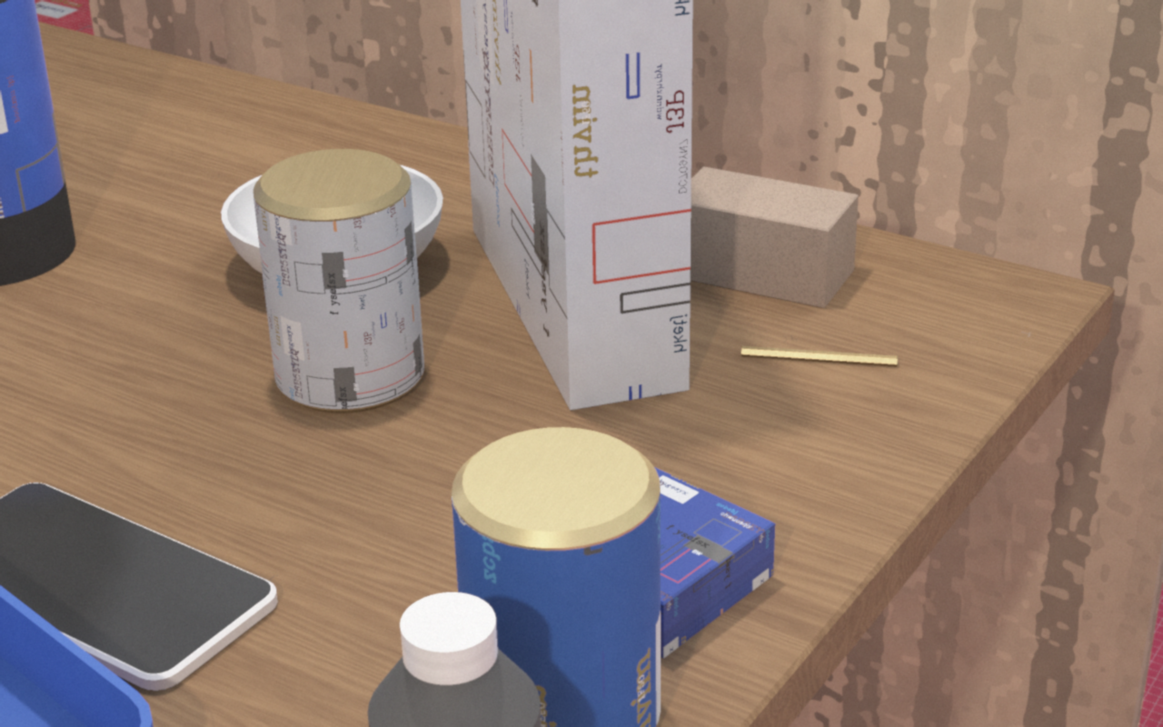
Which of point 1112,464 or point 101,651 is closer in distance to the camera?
point 101,651

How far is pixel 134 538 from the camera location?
821 millimetres

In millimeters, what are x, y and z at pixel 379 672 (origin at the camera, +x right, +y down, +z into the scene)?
(-80, 122, 753)

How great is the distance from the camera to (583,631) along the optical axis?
0.662 meters

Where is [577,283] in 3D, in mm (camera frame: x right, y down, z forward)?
(-2, -37, 885)

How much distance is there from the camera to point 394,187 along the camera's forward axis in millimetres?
884

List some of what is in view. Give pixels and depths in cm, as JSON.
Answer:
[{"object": "phone", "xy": [124, 586], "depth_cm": 79.2}]

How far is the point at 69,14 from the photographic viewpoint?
11.738 feet

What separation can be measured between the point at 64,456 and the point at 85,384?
2.59 inches

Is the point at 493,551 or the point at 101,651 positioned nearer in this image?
the point at 493,551

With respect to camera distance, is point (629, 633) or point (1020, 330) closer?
point (629, 633)

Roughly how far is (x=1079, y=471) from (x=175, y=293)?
0.608 meters

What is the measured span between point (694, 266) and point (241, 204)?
253mm

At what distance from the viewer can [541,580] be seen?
0.650m

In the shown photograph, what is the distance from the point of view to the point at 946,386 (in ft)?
3.056

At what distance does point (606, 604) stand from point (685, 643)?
113mm

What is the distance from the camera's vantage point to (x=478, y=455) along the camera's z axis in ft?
2.249

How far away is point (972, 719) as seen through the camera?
55.61 inches
